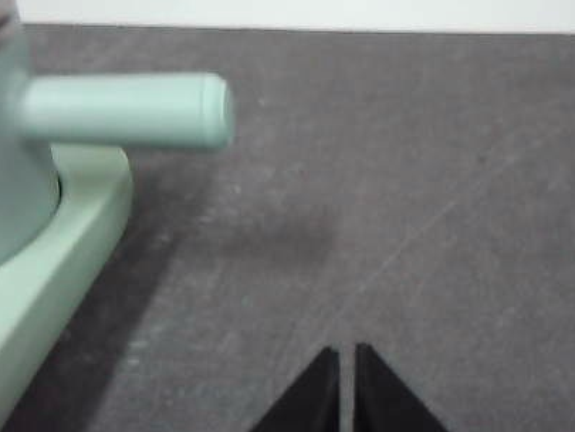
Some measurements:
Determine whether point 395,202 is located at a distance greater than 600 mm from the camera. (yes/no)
No.
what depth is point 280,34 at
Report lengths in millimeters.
683 mm.
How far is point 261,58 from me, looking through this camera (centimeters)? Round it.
62 cm.
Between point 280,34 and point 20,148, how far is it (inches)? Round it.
18 in.
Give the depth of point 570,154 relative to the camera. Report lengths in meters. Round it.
0.44 m.
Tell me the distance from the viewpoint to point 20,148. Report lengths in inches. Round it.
10 in.
